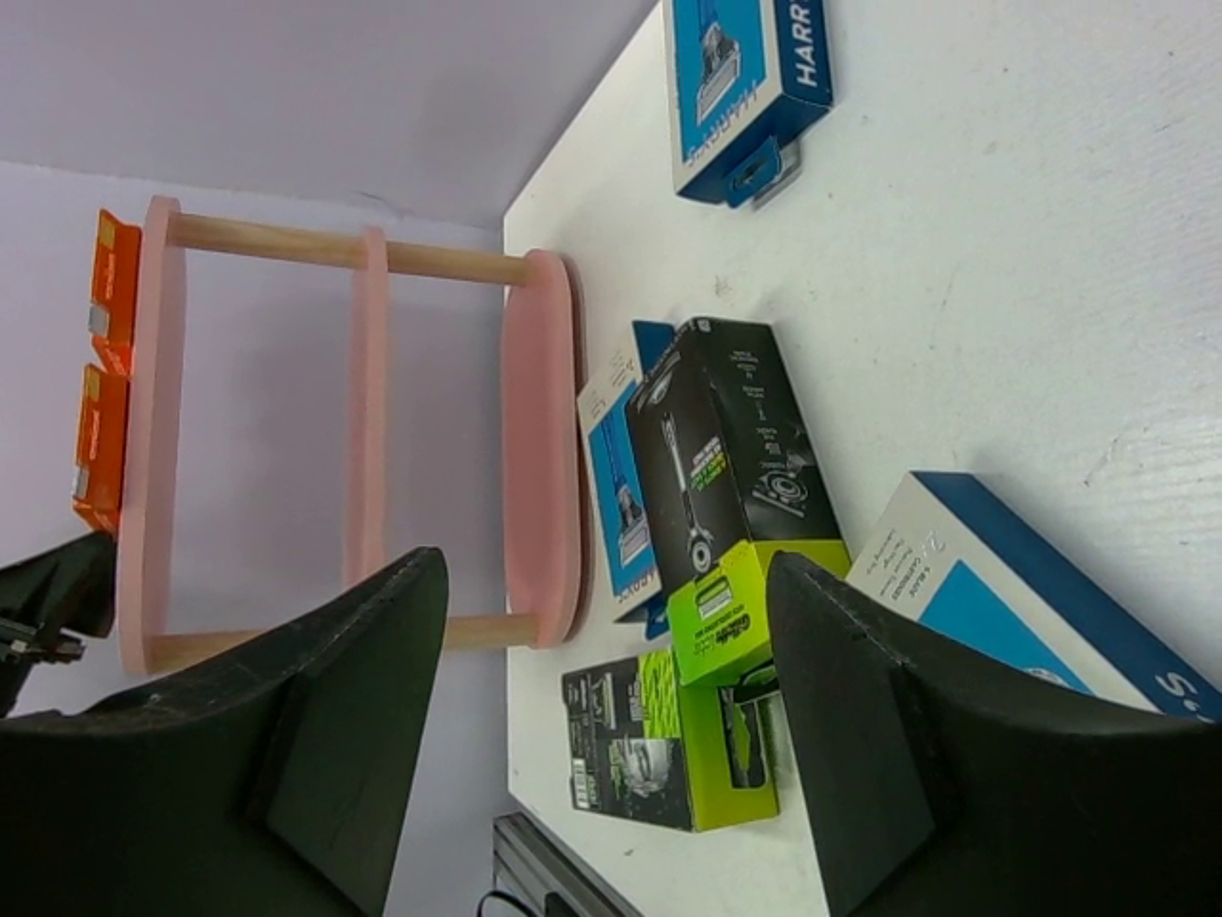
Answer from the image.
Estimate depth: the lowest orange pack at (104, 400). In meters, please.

The camera is 0.520 m from the lowest orange pack at (104, 400).

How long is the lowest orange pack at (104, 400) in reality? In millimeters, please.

Roughly 116 mm.

